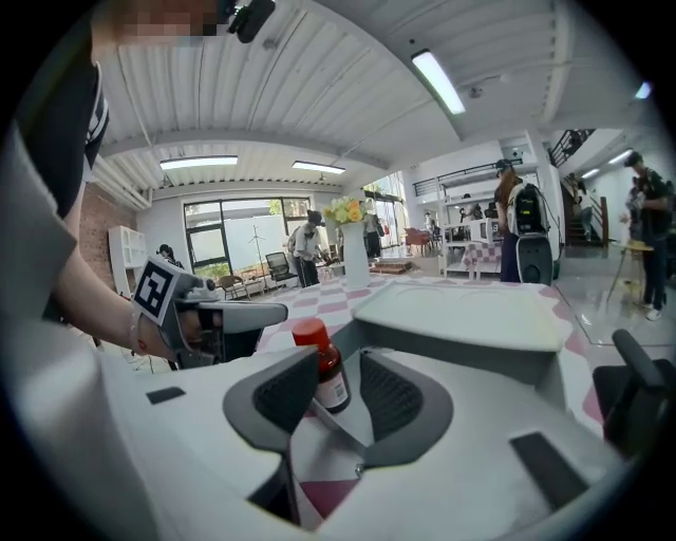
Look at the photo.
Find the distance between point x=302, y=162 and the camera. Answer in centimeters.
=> roughly 264.9 centimeters
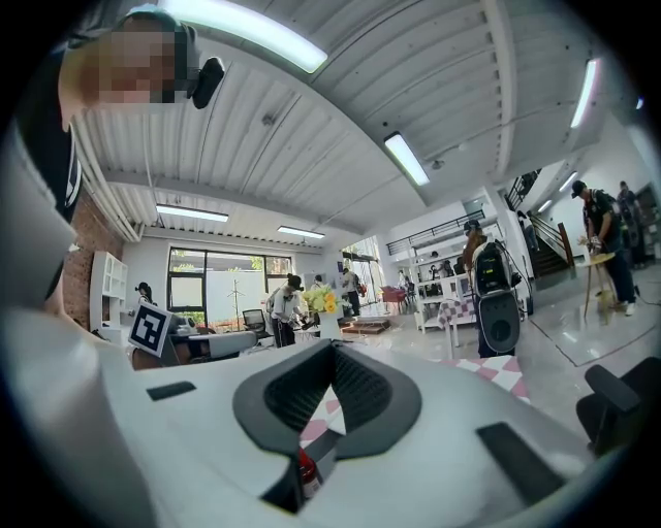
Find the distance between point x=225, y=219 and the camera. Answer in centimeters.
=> roughly 238.7 centimeters
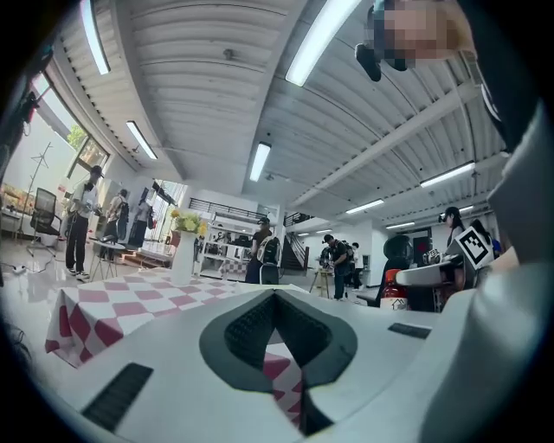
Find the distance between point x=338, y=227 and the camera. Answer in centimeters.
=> roughly 596.1 centimeters
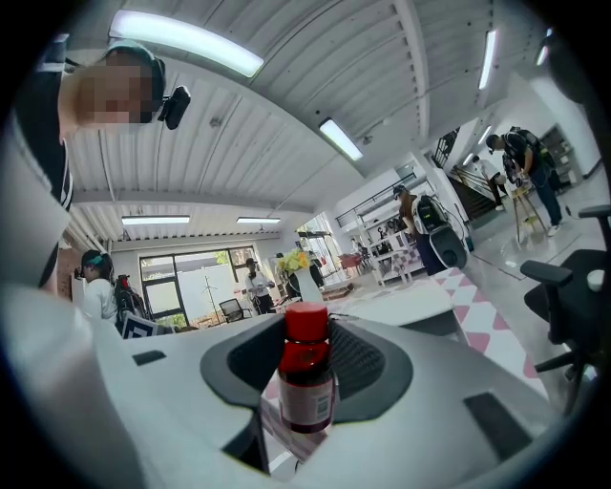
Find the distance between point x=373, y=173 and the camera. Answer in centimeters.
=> roughly 354.3 centimeters
